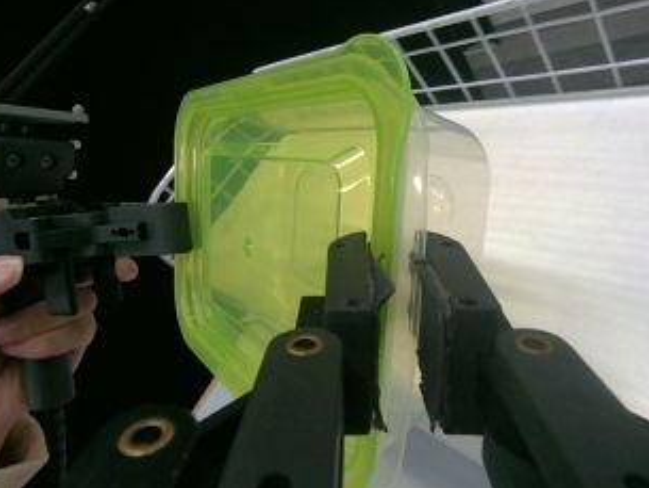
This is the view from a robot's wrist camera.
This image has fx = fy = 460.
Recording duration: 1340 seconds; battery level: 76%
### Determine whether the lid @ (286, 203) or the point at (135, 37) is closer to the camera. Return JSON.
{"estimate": "lid @ (286, 203)"}

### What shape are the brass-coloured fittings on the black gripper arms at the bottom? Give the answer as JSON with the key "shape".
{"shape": "round"}

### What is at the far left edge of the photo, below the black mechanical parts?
It is part of a person's hand.

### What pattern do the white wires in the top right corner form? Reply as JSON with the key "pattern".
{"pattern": "grid"}

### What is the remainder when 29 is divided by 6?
Five

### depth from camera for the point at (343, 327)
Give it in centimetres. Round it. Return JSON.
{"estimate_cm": 8}

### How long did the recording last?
The recording lasted 1340 seconds.

